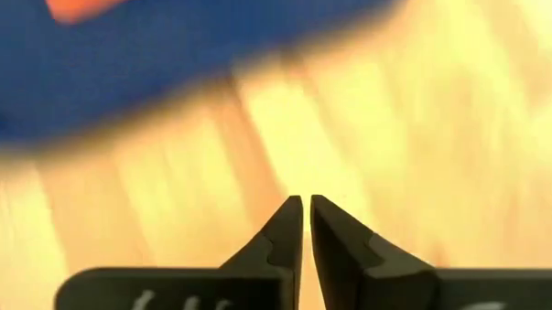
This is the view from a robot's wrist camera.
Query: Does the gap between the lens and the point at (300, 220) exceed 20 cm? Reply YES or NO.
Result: NO
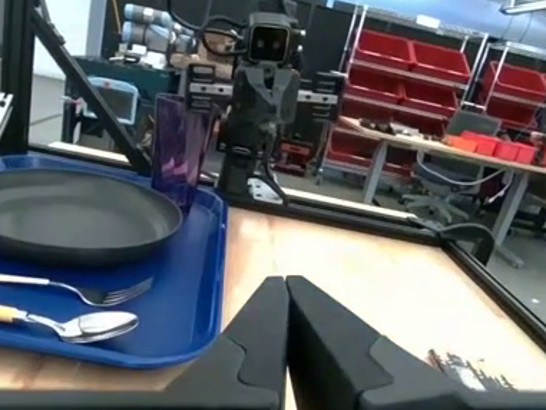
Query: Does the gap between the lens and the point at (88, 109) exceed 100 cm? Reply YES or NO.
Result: YES
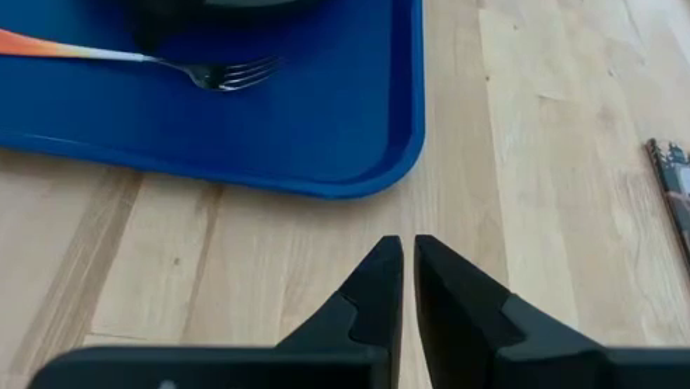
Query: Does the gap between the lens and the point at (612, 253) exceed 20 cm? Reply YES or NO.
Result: YES
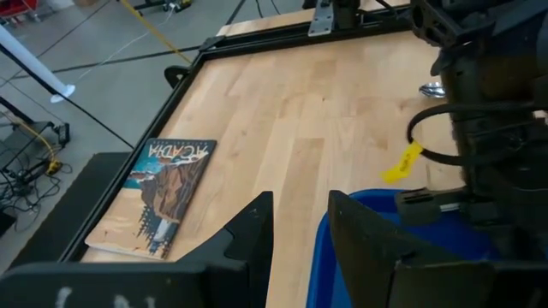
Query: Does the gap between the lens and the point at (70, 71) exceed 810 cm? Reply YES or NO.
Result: NO
